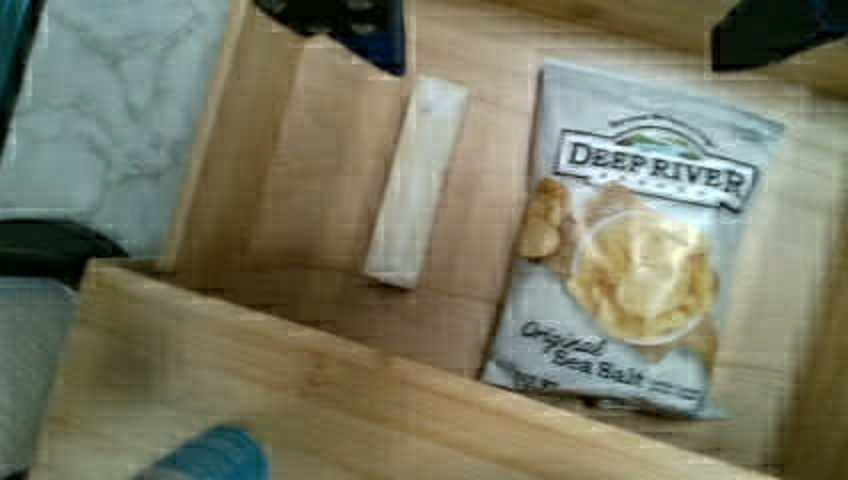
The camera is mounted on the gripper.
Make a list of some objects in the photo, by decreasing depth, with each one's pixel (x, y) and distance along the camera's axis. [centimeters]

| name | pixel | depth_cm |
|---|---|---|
| black plastic object | [19, 19] | 43.4 |
| black plastic object | [33, 249] | 36.4 |
| wooden drawer | [675, 59] | 36.1 |
| white rectangular bar | [435, 115] | 34.4 |
| chip bag | [635, 219] | 32.7 |

